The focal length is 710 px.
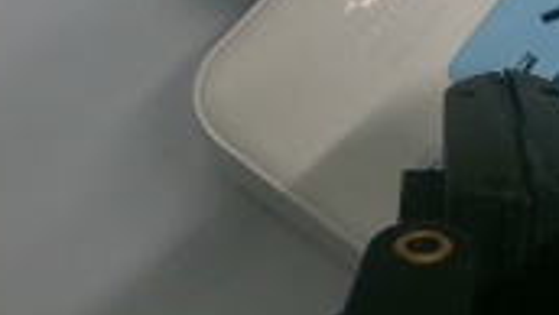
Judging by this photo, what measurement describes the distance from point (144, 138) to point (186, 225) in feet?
0.07

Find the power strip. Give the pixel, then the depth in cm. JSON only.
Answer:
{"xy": [349, 47], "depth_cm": 11.9}

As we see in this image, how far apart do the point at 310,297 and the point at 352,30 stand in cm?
5.1

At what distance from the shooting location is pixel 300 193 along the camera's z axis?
0.373 feet

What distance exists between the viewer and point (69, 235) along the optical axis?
145 mm

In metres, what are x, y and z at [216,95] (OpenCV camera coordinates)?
(-0.010, -0.010, 0.119)

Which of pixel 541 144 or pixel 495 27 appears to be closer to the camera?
pixel 541 144

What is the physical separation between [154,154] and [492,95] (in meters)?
0.08

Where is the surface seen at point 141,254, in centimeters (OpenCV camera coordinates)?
(-2.4, 1.8, 14.2)

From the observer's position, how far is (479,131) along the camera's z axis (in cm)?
8.4

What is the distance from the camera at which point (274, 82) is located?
11.8 centimetres

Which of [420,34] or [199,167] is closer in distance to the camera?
[420,34]

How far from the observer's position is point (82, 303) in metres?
0.14

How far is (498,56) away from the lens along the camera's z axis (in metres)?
0.12

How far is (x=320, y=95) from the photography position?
117mm

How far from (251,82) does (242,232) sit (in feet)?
0.11

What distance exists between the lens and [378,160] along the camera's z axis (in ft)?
0.37

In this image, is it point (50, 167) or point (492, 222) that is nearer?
point (492, 222)
